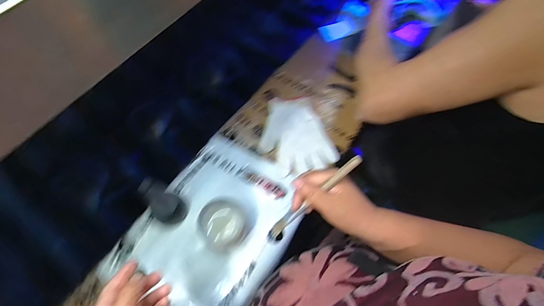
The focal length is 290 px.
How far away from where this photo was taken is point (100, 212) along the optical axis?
0.60 meters

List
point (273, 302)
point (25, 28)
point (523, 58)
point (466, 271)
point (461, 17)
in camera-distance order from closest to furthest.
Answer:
point (466, 271), point (273, 302), point (523, 58), point (25, 28), point (461, 17)

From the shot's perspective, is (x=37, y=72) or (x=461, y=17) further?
(x=461, y=17)

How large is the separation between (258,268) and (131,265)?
21.7 cm

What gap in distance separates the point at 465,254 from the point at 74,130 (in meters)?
0.73

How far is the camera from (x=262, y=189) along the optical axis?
1.874 ft

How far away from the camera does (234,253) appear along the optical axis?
1.690 feet

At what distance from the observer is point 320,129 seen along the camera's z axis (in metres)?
0.63

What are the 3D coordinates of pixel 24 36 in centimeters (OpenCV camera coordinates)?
(-46.3, -21.7, 54.0)

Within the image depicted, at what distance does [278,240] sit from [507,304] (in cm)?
35.3

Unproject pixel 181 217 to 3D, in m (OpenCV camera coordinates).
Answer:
(-0.168, 0.120, 0.535)

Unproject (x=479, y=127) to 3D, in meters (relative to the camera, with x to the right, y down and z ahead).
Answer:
(0.385, -0.047, 0.536)

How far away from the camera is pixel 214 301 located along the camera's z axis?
1.596 feet

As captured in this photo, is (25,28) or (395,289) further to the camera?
(25,28)

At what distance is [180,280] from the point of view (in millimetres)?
497

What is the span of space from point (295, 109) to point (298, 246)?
0.31 meters

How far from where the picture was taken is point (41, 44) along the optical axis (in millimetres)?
558

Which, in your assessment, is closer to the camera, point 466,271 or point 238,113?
point 466,271

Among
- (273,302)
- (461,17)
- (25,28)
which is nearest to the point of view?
(273,302)

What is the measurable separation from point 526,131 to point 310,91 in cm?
41.6

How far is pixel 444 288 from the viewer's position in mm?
249

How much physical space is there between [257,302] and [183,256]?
7.32 inches

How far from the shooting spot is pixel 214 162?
0.60 m
